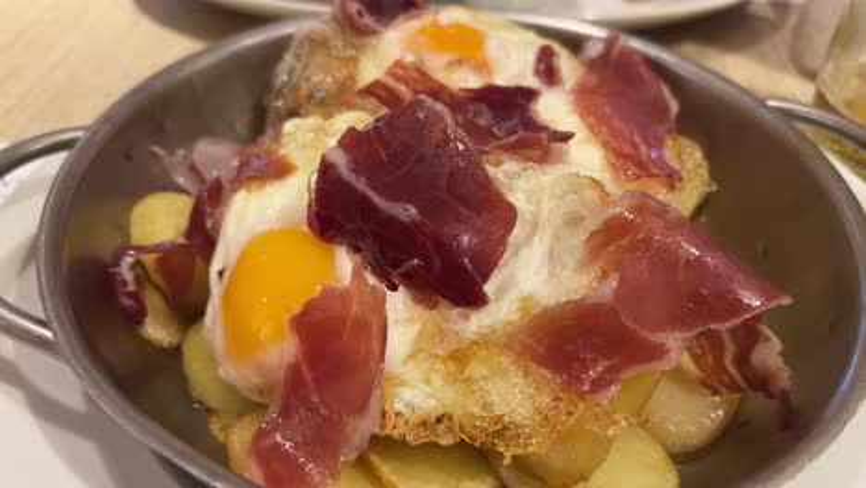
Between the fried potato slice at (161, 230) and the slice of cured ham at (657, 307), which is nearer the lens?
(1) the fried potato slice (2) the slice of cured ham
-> (2)
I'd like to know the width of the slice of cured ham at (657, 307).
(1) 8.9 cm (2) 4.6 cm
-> (2)
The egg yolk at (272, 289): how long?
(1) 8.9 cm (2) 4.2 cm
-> (2)
